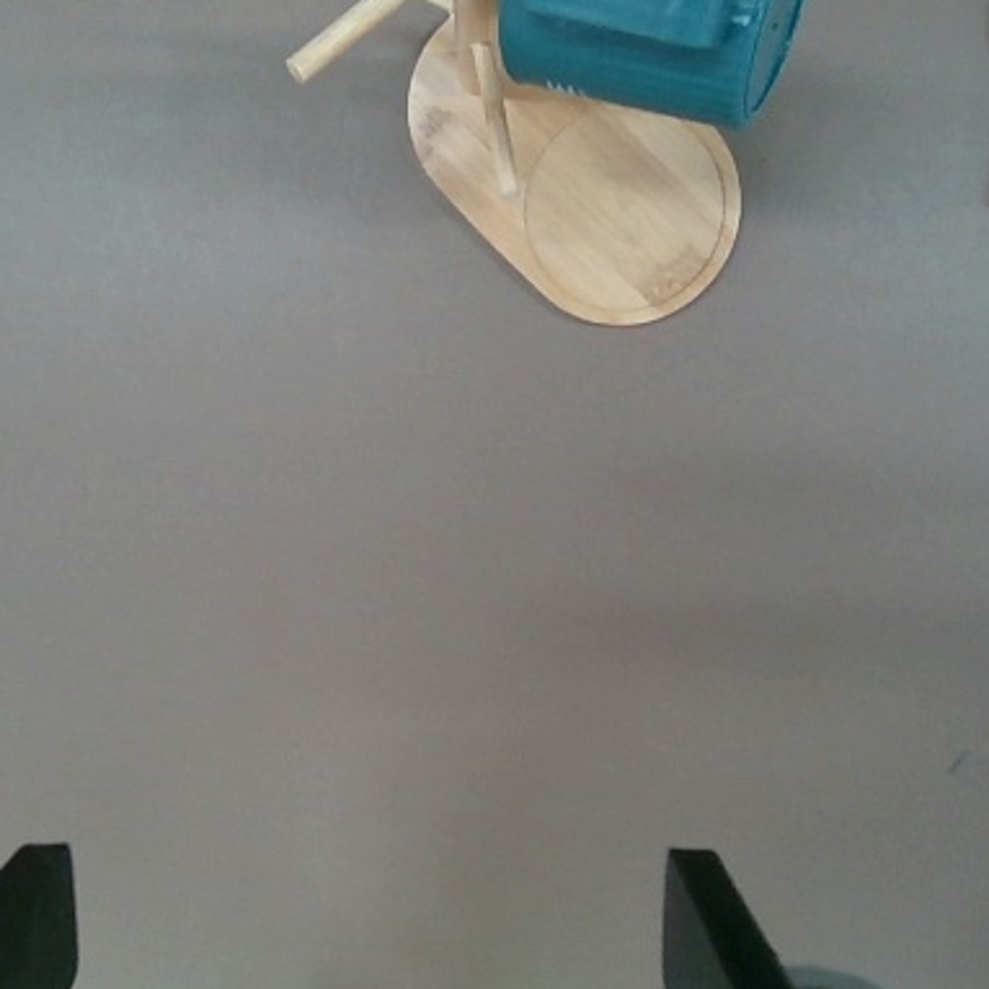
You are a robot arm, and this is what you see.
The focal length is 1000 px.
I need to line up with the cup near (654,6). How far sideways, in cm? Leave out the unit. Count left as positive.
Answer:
-8.5
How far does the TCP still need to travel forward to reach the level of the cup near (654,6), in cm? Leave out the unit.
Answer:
19.0
